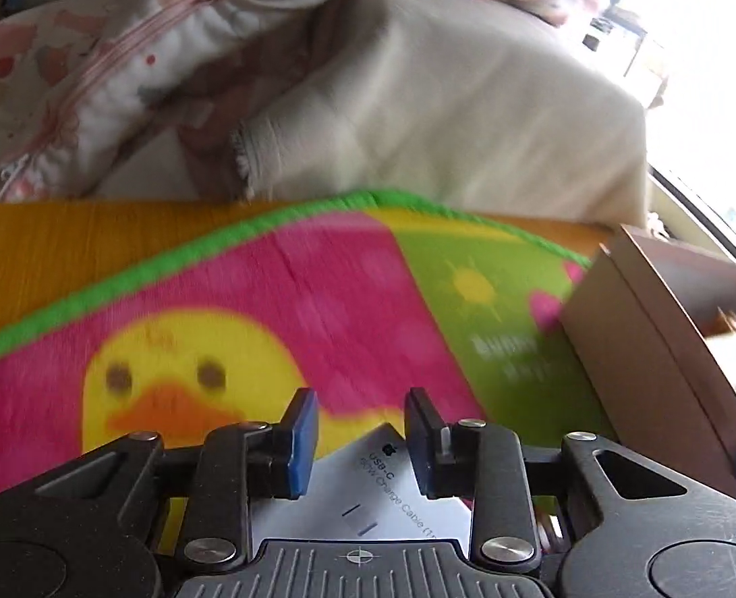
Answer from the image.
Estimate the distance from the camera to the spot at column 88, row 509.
64 millimetres
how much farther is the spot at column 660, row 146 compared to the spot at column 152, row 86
1822 millimetres
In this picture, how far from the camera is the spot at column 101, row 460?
80 millimetres
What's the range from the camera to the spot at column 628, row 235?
233 millimetres
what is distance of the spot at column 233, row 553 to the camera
61 millimetres
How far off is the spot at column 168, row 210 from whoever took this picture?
253 millimetres
